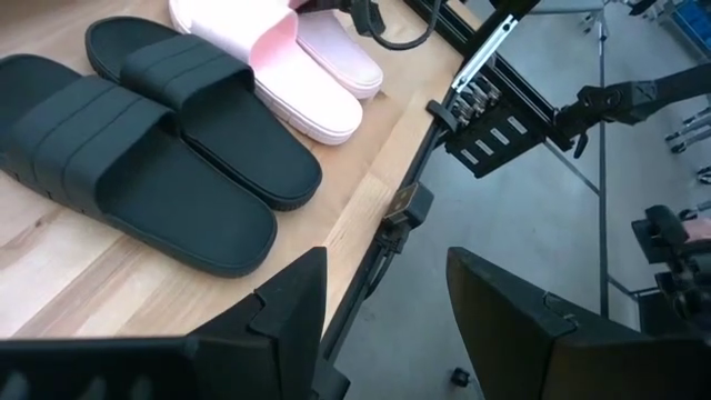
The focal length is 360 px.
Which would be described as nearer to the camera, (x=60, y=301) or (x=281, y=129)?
(x=60, y=301)

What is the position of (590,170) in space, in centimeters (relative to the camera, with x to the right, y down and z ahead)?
(174.0, -24.8, 267.2)

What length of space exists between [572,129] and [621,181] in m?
2.779

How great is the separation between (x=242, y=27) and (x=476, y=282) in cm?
35.7

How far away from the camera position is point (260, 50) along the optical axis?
1.197 ft

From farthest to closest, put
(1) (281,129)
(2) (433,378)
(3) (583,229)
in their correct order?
(3) (583,229)
(2) (433,378)
(1) (281,129)

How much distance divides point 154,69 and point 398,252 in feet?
0.884

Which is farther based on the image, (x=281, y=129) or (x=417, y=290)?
(x=417, y=290)

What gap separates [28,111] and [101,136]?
0.231ft

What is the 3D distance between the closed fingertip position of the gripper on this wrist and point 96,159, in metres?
0.226

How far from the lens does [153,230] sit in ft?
0.866

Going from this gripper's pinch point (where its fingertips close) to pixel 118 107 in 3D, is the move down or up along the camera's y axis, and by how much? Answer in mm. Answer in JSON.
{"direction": "up", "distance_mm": 89}

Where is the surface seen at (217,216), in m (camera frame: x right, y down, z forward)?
(-0.114, 0.010, 0.289)

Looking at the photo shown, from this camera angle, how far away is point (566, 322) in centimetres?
6.2

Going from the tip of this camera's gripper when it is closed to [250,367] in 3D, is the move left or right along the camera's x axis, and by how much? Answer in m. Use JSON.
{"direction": "left", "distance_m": 0.025}

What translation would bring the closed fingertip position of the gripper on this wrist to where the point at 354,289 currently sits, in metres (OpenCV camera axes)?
(-0.013, 0.067, 0.252)

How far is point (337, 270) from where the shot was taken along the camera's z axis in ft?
1.177

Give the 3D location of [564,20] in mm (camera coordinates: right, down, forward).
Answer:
(2092, -1853, 3601)

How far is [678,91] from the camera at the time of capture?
1.929 ft

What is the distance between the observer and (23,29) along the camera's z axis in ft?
0.986

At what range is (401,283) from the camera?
142.0 centimetres

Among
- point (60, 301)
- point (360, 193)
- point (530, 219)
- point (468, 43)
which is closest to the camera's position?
point (60, 301)

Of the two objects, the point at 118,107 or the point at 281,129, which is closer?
the point at 118,107

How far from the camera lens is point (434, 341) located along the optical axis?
4.551 feet

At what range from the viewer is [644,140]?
3.555 meters

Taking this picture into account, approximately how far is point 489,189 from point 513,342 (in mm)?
2000

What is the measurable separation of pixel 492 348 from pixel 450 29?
691mm
